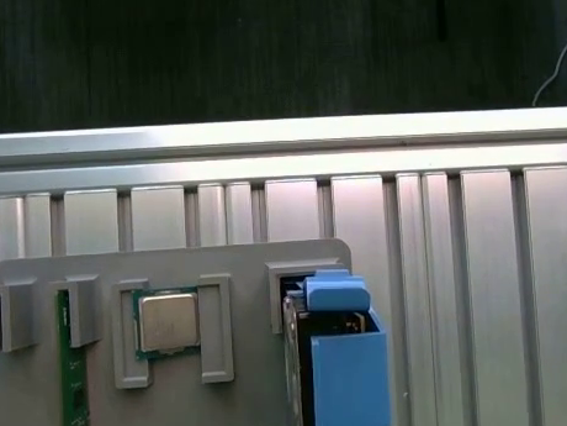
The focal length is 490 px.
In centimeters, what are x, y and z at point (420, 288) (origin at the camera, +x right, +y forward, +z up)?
(8.2, 28.7, -4.5)

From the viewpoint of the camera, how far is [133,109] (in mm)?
1103

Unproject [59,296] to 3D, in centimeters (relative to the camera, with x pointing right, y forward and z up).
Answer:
(-11.5, 25.3, -4.3)

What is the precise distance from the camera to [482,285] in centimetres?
28.8

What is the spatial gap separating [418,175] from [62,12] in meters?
1.09

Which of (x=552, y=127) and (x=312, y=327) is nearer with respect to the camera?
(x=312, y=327)

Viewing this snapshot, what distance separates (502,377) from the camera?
28.2 cm

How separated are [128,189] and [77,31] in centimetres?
98.7

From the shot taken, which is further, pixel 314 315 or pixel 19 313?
pixel 19 313

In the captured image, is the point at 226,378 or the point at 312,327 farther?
the point at 226,378

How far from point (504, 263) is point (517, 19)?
1.07m

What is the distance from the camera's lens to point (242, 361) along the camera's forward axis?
10.83 inches

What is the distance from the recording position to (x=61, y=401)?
24.7cm

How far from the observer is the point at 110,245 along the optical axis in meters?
0.29

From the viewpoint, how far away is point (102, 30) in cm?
112.3

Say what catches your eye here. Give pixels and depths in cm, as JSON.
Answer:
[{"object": "processor", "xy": [168, 321], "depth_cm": 26.8}, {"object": "memory stick", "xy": [73, 395], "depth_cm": 25.8}, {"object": "disk", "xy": [345, 371], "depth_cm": 12.6}]

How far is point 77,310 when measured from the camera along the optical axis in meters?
0.26

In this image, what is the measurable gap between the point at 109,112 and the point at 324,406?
1.09 meters
